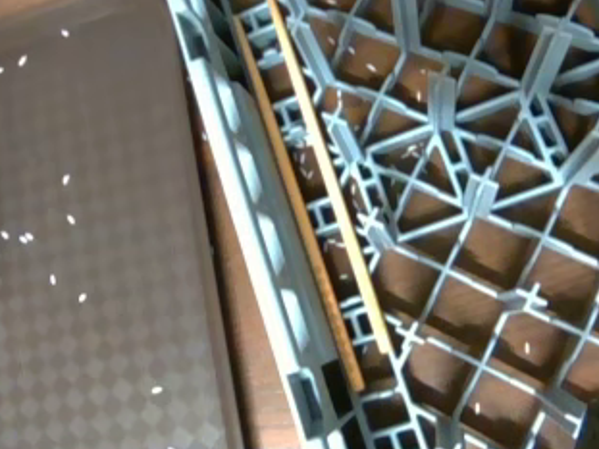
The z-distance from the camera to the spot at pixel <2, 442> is 16.0 inches.
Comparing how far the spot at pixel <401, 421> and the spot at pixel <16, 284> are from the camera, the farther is the spot at pixel <16, 284>.
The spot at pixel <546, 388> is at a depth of 13.3 inches.
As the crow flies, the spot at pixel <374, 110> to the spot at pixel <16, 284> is 10.6 inches.
